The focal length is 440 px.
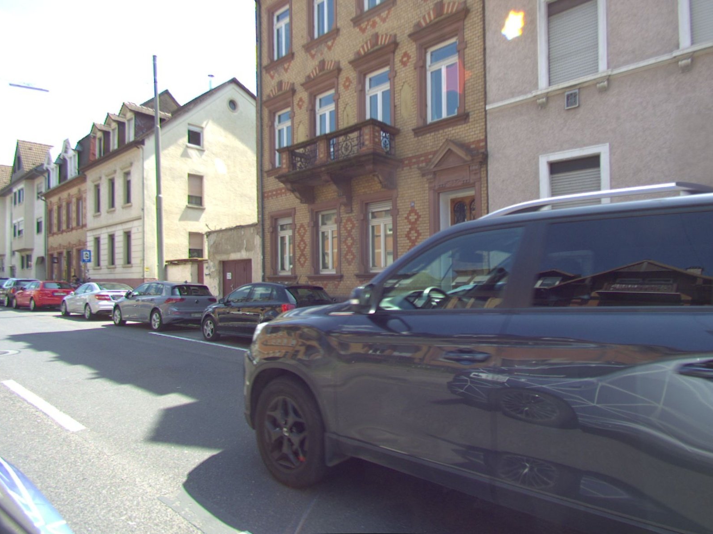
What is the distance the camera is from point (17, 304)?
22435 millimetres

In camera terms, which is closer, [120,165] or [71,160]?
[120,165]

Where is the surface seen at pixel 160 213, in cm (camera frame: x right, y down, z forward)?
(-914, -242, 2113)

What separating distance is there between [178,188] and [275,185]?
1167 cm

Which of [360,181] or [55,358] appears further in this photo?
[360,181]

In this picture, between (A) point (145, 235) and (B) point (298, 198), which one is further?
(A) point (145, 235)

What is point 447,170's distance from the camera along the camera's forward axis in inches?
422

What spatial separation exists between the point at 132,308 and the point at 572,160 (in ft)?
41.9

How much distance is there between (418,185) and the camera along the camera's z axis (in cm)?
1143

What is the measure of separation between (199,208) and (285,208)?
1227cm

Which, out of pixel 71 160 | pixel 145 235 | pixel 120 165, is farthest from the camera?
pixel 71 160

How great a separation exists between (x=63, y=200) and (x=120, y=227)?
10.8 meters

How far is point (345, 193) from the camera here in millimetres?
12917

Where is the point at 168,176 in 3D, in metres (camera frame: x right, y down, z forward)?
(-10.13, -4.77, 24.42)

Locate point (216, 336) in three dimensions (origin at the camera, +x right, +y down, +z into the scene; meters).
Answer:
(-3.33, 1.61, 10.75)

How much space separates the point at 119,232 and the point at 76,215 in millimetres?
7777

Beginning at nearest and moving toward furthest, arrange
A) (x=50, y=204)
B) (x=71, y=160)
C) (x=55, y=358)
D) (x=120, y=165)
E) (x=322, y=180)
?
(x=55, y=358) → (x=322, y=180) → (x=120, y=165) → (x=71, y=160) → (x=50, y=204)

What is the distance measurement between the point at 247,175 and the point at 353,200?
16886mm

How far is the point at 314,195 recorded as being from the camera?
558 inches

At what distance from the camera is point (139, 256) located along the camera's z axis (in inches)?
931

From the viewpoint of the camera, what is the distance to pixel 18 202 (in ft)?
132

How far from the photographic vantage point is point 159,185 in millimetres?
24087

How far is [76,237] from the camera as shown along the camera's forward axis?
101 ft
